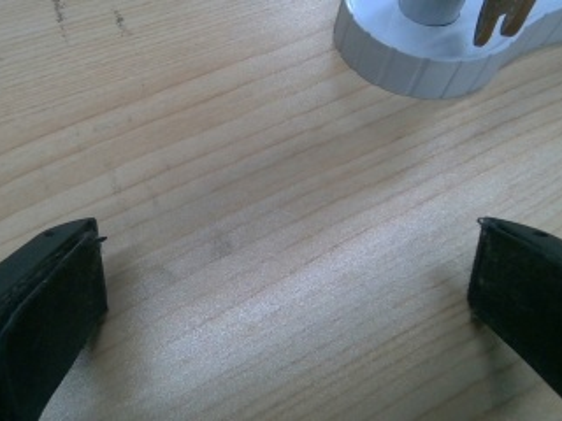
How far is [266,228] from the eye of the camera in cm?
10.5

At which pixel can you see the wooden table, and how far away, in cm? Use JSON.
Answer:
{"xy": [223, 158], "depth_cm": 11.4}

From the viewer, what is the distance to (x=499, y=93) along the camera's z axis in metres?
0.133

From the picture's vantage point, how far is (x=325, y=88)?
13.0 cm

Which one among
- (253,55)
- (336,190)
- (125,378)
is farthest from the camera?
(253,55)

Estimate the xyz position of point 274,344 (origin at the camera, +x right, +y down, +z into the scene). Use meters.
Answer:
(-0.002, 0.032, 0.091)

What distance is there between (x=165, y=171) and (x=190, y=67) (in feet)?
0.141

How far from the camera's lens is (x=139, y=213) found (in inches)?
4.10

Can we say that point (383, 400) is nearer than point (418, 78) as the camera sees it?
Yes

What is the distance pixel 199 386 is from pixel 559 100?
5.58 inches

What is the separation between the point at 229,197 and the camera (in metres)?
0.109

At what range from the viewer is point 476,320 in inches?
3.86

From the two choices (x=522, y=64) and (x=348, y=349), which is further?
(x=522, y=64)

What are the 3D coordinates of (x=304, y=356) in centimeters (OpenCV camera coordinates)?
(0.5, 3.5, 9.1)

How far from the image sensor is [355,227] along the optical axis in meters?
0.107

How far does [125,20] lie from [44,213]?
8.3 centimetres

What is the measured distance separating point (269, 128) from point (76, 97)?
6.6cm

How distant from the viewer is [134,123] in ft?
0.387
